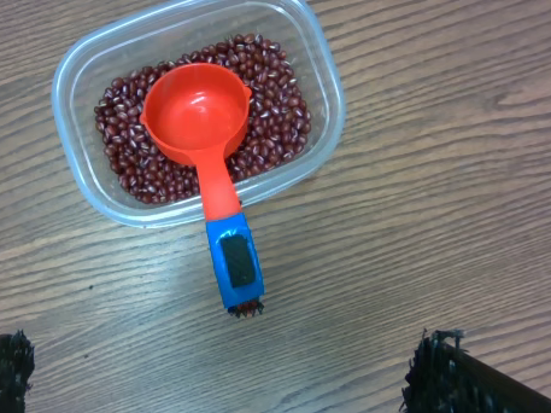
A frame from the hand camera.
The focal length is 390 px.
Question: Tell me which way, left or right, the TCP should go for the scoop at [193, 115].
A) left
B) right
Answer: A)

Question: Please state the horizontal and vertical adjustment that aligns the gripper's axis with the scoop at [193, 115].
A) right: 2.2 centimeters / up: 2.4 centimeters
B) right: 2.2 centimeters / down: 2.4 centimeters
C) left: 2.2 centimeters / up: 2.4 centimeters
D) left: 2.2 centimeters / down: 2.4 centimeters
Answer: C)

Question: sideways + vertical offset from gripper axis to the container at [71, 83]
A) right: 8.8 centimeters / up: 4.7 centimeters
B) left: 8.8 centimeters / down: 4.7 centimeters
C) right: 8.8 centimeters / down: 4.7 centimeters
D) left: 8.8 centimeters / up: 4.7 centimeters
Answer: D)

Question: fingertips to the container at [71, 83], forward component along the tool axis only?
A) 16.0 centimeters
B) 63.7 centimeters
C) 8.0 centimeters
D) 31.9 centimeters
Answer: A)

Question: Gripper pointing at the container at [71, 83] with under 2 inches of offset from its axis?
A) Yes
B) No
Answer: B)

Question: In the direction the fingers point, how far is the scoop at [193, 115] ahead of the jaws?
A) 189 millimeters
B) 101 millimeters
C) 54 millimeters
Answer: A)

